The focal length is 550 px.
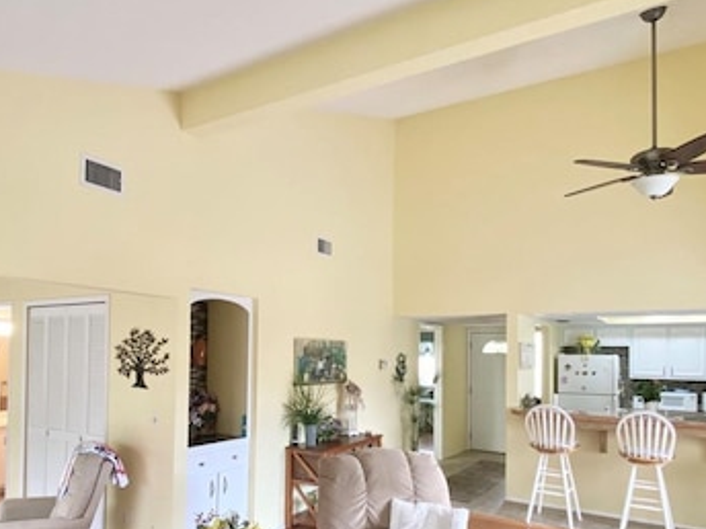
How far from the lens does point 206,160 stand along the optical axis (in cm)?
424

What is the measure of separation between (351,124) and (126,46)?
3370mm

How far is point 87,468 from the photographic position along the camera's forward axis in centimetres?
338

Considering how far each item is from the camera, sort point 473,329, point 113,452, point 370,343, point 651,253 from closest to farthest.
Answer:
1. point 113,452
2. point 651,253
3. point 370,343
4. point 473,329

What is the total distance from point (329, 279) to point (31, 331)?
2761 millimetres

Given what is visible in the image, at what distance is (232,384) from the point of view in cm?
493

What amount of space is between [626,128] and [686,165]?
1.97 m

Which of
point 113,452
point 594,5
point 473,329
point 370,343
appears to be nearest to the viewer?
point 594,5

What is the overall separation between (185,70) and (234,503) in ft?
10.8

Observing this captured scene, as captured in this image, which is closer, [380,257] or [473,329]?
[380,257]

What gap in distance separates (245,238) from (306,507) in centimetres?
255

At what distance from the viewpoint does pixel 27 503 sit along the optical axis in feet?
11.8

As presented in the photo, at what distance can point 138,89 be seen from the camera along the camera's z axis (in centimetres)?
376

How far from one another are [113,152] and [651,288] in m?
4.59

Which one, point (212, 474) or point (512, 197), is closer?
point (212, 474)

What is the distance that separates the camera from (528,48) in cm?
488

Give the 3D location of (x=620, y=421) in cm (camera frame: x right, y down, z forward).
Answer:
(228, 136, 454)

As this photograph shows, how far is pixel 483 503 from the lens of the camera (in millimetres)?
5482

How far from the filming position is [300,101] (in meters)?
3.36

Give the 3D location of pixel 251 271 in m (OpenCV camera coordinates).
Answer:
(-0.85, 0.09, 4.60)

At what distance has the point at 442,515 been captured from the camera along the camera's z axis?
2666 mm

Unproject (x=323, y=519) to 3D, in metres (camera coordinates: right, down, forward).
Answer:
(-0.16, 1.37, 2.76)

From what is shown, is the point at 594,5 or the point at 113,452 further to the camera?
the point at 113,452
